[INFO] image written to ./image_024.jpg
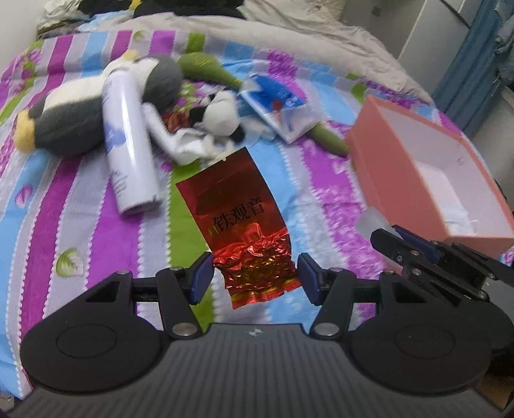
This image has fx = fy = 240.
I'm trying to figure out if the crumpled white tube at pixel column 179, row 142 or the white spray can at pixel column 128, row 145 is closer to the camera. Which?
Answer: The white spray can
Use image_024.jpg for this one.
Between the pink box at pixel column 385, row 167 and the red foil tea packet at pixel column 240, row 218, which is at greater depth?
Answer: The pink box
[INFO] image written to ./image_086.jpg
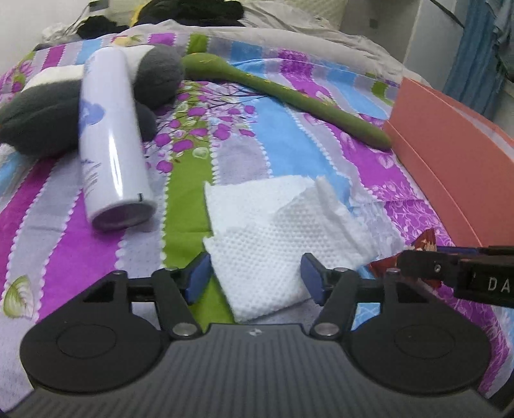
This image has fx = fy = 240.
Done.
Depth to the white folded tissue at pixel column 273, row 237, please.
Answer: 164 mm
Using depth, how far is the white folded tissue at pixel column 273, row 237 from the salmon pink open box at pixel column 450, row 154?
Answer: 246 mm
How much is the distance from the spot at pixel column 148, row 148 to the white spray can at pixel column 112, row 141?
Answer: 104 mm
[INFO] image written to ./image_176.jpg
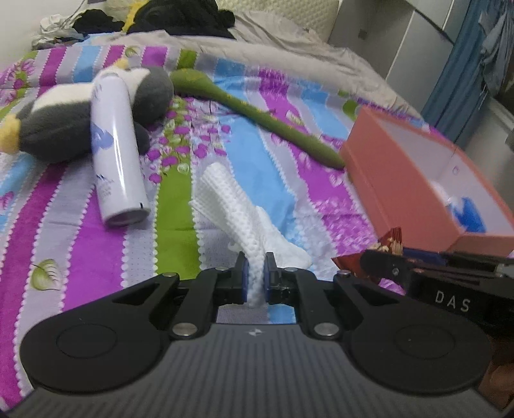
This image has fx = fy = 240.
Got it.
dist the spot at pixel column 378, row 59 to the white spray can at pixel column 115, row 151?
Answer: 2259 mm
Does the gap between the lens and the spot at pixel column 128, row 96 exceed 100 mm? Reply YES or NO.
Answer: YES
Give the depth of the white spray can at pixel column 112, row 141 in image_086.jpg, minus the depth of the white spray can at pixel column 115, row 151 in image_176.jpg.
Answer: -73 mm
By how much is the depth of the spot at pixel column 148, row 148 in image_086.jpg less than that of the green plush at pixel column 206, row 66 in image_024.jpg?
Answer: 217 mm
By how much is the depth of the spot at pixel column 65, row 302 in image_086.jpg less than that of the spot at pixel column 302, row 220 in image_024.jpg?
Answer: 211 mm
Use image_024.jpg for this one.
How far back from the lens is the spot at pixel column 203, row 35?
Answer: 519 mm
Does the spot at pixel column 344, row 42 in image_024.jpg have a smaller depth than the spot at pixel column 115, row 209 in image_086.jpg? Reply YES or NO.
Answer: NO
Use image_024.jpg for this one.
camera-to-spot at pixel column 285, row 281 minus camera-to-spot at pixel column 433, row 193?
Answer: -295 mm
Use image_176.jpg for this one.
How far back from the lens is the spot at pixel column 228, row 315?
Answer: 207 mm
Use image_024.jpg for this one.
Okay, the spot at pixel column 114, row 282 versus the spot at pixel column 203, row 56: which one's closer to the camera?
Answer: The spot at pixel column 114, row 282
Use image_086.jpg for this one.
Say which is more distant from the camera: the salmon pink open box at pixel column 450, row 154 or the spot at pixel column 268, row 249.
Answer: The salmon pink open box at pixel column 450, row 154
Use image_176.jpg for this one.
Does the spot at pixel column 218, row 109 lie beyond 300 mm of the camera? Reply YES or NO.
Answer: YES
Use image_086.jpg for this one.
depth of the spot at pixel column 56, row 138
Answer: 194 mm
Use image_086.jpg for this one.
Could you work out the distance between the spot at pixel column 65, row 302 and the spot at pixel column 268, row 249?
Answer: 150 mm
